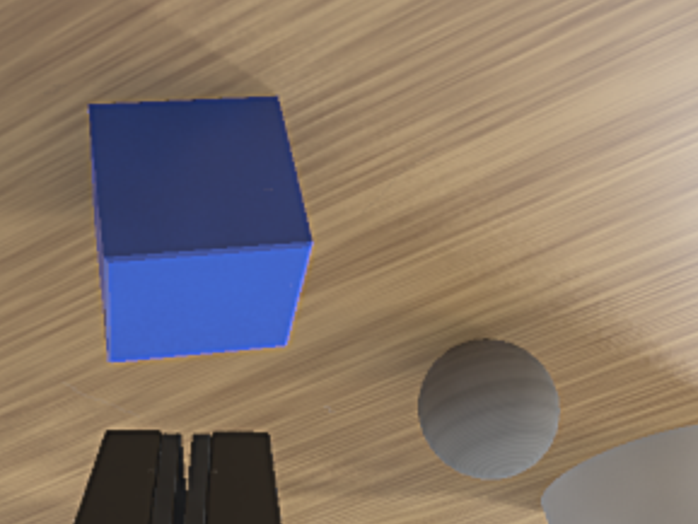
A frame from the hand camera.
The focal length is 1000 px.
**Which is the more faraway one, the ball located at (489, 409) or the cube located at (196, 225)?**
Between the ball located at (489, 409) and the cube located at (196, 225), the greater distance from the camera belongs to the ball.

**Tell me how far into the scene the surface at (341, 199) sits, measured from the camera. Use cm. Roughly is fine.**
The range from the camera to the surface at (341, 199) is 17 cm.

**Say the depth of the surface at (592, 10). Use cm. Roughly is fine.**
The range from the camera to the surface at (592, 10) is 15 cm.

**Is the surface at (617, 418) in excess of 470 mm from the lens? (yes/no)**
No.

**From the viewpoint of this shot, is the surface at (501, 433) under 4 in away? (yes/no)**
No.

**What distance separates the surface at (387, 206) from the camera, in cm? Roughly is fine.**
From where the picture was taken, the surface at (387, 206) is about 18 cm away.

